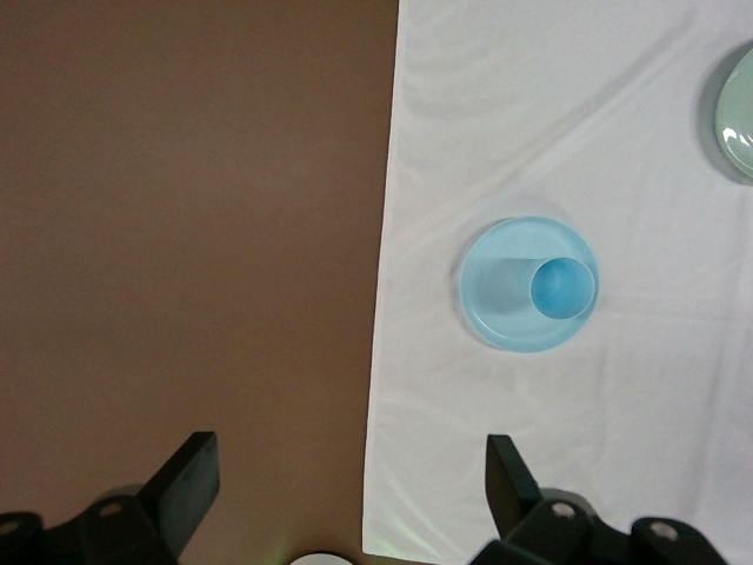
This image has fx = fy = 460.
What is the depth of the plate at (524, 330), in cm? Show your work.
True span ≈ 18.4 cm
Opposite edges: (528, 217), (528, 352)
Apparent span = 352 − 217 = 135 px
Distance = focal length × true span / apparent span = 460 × 18.4 / 135 = 62.7 cm
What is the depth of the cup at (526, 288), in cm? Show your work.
True span ≈ 13.3 cm
Opposite edges: (487, 288), (594, 288)
Apparent span = 594 − 487 = 107 px
Distance = focal length × true span / apparent span = 460 × 13.3 / 107 = 57.2 cm
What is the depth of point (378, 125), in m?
0.600
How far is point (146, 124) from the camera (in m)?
0.614
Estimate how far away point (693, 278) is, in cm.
60.9
